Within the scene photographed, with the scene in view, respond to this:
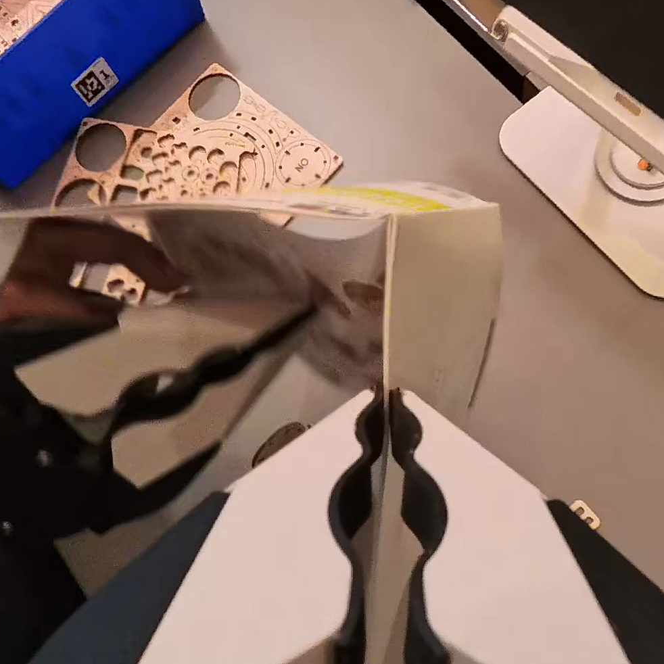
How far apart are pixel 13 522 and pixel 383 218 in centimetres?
19.2

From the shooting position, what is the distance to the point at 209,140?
1.948 ft

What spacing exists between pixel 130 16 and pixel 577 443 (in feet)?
1.825

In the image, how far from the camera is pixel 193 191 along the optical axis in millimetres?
575

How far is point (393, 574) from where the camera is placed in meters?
0.274

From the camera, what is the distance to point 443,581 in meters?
0.071

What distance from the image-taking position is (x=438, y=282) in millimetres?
154

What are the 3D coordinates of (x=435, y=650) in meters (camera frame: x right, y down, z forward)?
(0.013, 0.041, 0.062)

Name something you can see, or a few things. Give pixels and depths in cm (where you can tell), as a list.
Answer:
- bin (7,24)
- table (583,424): 41.9 cm

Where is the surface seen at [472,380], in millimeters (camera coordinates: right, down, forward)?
(51, 19, 192)

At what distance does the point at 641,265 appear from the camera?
17.93 inches

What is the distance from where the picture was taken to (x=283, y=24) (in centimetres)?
63.0

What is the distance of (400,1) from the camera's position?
611 mm
